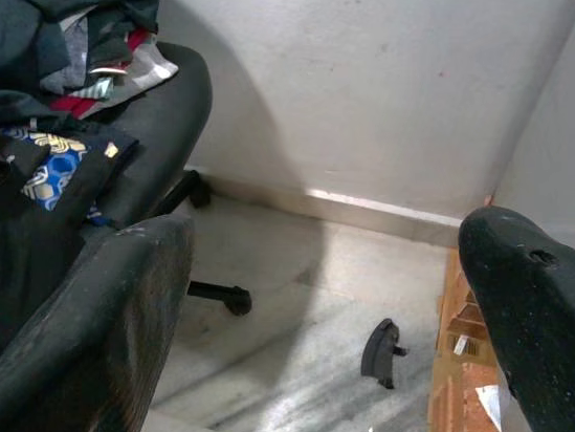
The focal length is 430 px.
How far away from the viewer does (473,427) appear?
0.567 metres

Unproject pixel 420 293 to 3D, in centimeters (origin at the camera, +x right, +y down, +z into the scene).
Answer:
(27.7, 16.1, 88.5)

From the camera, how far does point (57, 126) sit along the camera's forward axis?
47.8 cm

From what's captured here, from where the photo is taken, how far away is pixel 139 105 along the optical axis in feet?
1.787

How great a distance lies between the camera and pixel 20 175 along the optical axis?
41.4cm

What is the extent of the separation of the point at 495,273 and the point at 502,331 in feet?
0.038

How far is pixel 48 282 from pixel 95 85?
0.780 ft

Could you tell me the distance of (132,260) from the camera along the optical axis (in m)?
0.071

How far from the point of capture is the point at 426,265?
0.917 metres

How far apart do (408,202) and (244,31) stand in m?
0.457

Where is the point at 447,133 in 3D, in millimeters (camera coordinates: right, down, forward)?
(272, -139, 719)

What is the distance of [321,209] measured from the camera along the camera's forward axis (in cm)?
97.4

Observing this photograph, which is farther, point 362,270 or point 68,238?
point 362,270

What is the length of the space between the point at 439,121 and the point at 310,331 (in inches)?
18.43

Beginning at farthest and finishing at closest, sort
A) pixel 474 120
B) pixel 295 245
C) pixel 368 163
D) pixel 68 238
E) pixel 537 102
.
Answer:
1. pixel 295 245
2. pixel 368 163
3. pixel 474 120
4. pixel 537 102
5. pixel 68 238

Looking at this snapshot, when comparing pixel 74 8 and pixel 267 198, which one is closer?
pixel 74 8

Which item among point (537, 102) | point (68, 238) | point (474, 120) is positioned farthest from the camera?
point (474, 120)

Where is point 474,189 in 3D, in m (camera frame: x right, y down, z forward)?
(0.352, -0.050, 0.792)

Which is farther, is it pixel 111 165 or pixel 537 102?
pixel 537 102

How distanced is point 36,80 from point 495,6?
56.2 cm

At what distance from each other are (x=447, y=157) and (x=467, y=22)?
0.248 meters

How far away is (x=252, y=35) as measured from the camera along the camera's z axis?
0.692 m

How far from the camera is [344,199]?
3.035 feet
